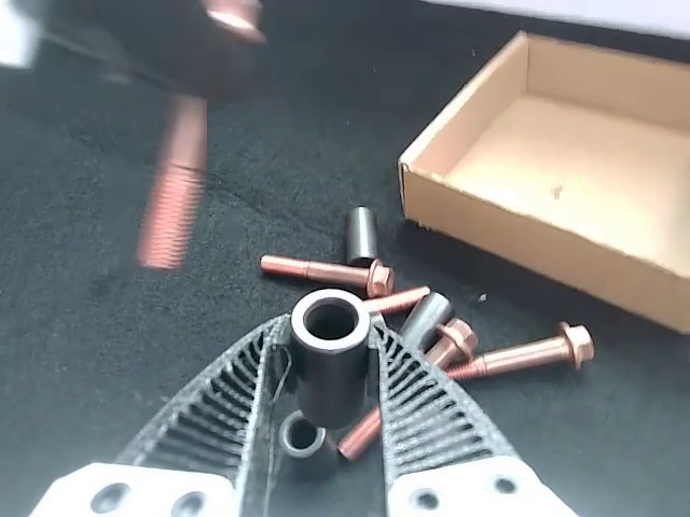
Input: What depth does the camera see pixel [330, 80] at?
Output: The camera sees pixel [330, 80] at a depth of 398 mm.
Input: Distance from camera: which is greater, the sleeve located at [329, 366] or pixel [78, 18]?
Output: In this photo, of the sleeve located at [329, 366] and pixel [78, 18], the more distant one is pixel [78, 18].
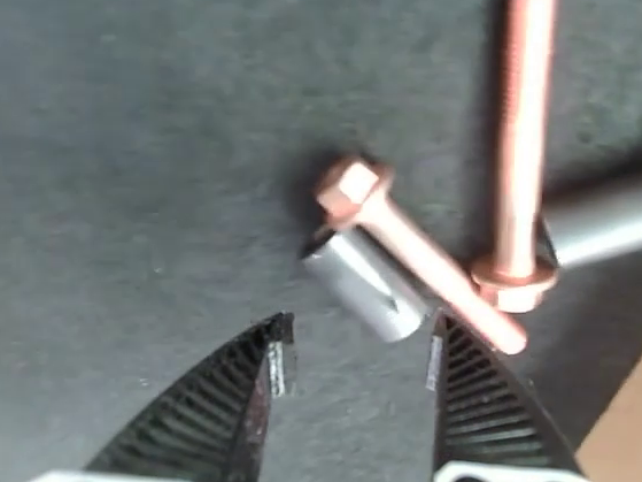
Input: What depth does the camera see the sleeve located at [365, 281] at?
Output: The camera sees the sleeve located at [365, 281] at a depth of 157 mm.
